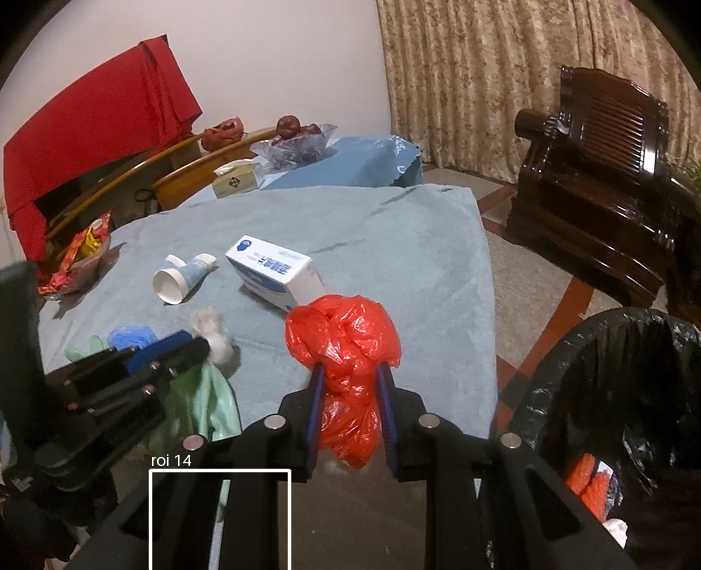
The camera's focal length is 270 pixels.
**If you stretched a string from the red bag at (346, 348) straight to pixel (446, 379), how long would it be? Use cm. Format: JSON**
{"answer_cm": 8.0}

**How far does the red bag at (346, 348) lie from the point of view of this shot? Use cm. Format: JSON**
{"answer_cm": 12.0}

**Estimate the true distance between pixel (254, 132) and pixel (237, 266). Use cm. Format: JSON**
{"answer_cm": 164.8}

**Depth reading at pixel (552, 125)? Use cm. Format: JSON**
{"answer_cm": 74.2}

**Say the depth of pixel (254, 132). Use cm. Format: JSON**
{"answer_cm": 148.1}

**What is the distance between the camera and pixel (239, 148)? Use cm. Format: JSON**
{"answer_cm": 121.7}

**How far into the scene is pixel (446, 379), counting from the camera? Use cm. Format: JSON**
{"answer_cm": 15.8}

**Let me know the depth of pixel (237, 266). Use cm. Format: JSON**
{"answer_cm": 25.0}

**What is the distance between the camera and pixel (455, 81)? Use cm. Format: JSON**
{"answer_cm": 152.7}

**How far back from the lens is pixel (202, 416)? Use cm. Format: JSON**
{"answer_cm": 15.8}

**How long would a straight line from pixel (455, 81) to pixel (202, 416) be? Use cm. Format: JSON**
{"answer_cm": 232.6}

